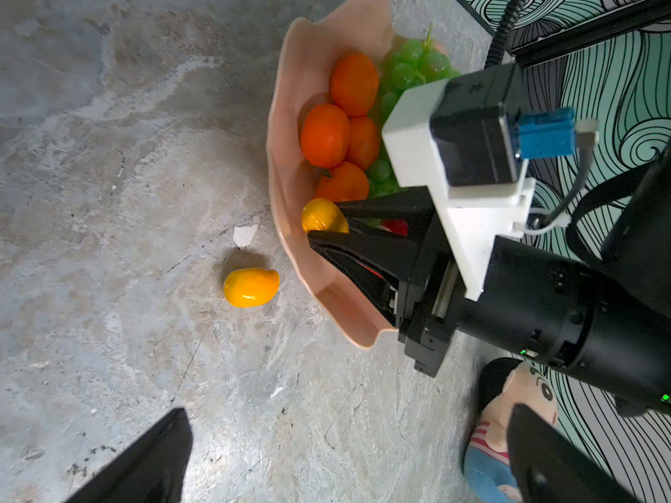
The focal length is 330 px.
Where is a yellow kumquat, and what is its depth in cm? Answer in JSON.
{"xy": [319, 214], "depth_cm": 21.4}
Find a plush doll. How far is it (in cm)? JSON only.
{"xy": [497, 413], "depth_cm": 43.9}
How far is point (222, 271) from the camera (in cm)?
22.3
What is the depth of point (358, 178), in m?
0.257
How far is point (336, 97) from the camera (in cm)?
25.9
